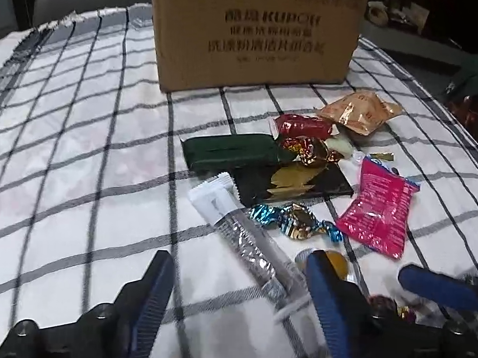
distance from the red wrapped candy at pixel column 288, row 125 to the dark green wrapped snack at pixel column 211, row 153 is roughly 0.079 meters
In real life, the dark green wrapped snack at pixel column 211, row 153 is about 0.079 meters long.
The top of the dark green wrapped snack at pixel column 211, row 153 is 0.020 meters above the table.
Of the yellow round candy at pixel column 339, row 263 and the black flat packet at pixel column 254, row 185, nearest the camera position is the yellow round candy.
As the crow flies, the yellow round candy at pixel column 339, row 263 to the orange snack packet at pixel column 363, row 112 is 0.158 meters.
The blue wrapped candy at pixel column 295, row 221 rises 0.016 meters from the table.
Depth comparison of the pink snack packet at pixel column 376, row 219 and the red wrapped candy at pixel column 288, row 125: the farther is the red wrapped candy.
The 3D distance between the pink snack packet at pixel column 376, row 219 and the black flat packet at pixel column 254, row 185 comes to 0.093 meters.
